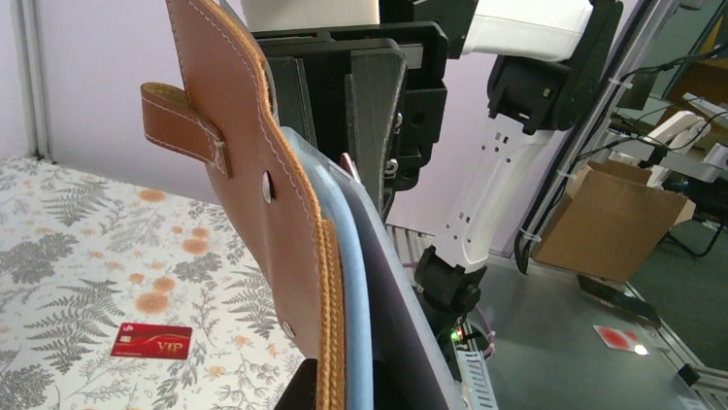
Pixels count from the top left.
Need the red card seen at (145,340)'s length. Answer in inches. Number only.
3.3
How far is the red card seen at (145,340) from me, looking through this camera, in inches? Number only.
20.0
